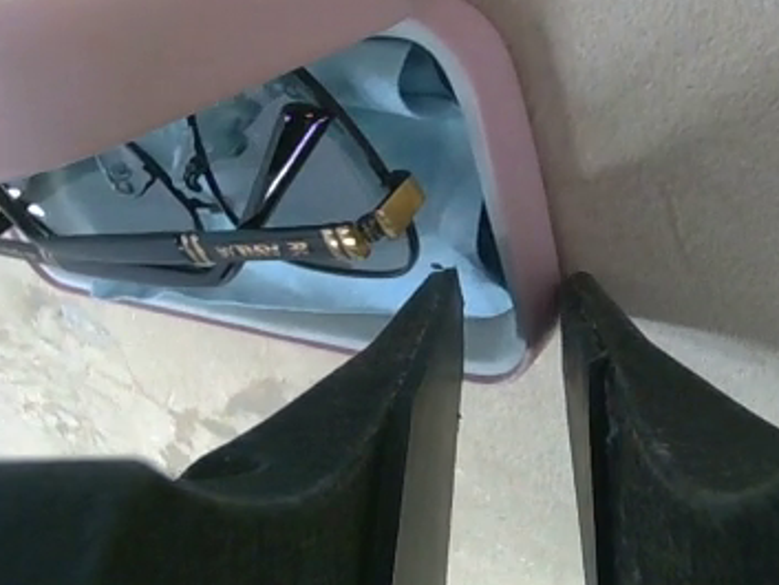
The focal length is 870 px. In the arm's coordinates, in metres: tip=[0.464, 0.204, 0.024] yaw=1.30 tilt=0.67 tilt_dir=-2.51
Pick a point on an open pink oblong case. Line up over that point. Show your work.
Open pink oblong case: at (126, 60)
Going straight down, the gripper lands at: (506, 275)
Error right in the image ~ -0.001 m
Error up in the image ~ 0.058 m
Image right, in the arm's axes = (cos(yaw), sin(yaw)) = (cos(1.30), sin(1.30)) = (0.267, 0.964)
Image up, in the arm's axes = (-sin(yaw), cos(yaw)) = (-0.964, 0.267)
Move = error right * image right + error up * image up = -0.001 * (0.267, 0.964) + 0.058 * (-0.964, 0.267) = (-0.056, 0.015) m
Goal = tip + move = (0.464, 0.204) + (-0.056, 0.015) = (0.408, 0.219) m
Distance to move = sqrt((-0.056)**2 + 0.015**2) = 0.058 m
Lined up before moving (within 0.02 m)? 0.058 >= 0.02, so no
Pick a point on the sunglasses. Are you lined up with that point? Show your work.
Sunglasses: at (212, 246)
Going straight down, the gripper lands at: (506, 275)
Error right in the image ~ -0.050 m
Error up in the image ~ 0.001 m
Image right, in the arm's axes = (cos(yaw), sin(yaw)) = (cos(1.30), sin(1.30)) = (0.267, 0.964)
Image up, in the arm's axes = (-sin(yaw), cos(yaw)) = (-0.964, 0.267)
Move = error right * image right + error up * image up = -0.050 * (0.267, 0.964) + 0.001 * (-0.964, 0.267) = (-0.014, -0.048) m
Goal = tip + move = (0.464, 0.204) + (-0.014, -0.048) = (0.450, 0.156) m
Distance to move = sqrt((-0.014)**2 + (-0.048)**2) = 0.050 m
Lined up (within 0.02 m)? 0.050 >= 0.02, so no
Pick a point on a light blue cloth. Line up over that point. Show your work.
Light blue cloth: at (433, 87)
Going straight down, the gripper lands at: (506, 275)
Error right in the image ~ -0.010 m
Error up in the image ~ 0.033 m
Image right, in the arm's axes = (cos(yaw), sin(yaw)) = (cos(1.30), sin(1.30)) = (0.267, 0.964)
Image up, in the arm's axes = (-sin(yaw), cos(yaw)) = (-0.964, 0.267)
Move = error right * image right + error up * image up = -0.010 * (0.267, 0.964) + 0.033 * (-0.964, 0.267) = (-0.034, -0.001) m
Goal = tip + move = (0.464, 0.204) + (-0.034, -0.001) = (0.430, 0.203) m
Distance to move = sqrt((-0.034)**2 + (-0.001)**2) = 0.034 m
Lined up before moving (within 0.02 m)? 0.034 >= 0.02, so no
